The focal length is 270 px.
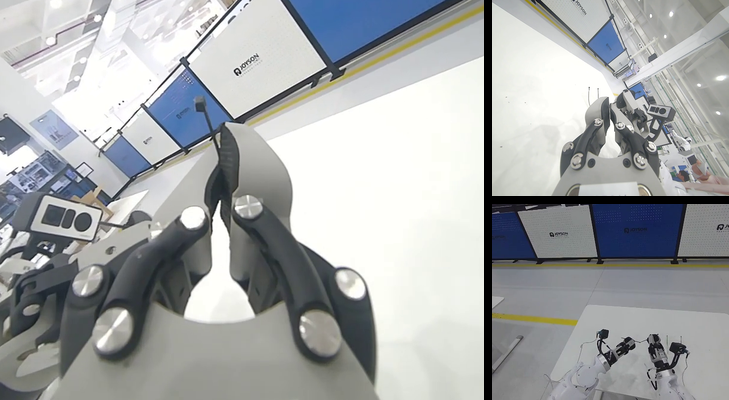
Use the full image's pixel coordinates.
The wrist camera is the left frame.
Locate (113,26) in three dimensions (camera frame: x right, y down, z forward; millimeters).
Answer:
(-2525, -3368, 4505)

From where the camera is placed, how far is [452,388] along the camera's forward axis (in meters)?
0.185

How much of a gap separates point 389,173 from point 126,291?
323 millimetres

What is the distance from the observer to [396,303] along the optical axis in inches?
9.15

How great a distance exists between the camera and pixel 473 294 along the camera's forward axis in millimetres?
200

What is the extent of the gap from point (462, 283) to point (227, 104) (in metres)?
3.222

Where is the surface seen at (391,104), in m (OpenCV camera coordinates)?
(0.233, -0.149, 0.388)

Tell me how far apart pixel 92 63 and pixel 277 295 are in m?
6.261

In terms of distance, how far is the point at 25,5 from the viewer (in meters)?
3.142

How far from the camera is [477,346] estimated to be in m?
0.186

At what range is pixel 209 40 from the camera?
2.625m

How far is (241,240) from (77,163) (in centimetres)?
440.5

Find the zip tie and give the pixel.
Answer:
(204, 114)

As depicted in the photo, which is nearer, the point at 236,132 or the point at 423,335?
the point at 236,132

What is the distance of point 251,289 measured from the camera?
101 mm

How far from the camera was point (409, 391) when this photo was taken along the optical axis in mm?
198

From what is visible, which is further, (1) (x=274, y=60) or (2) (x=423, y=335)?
(1) (x=274, y=60)

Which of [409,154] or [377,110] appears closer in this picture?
[409,154]
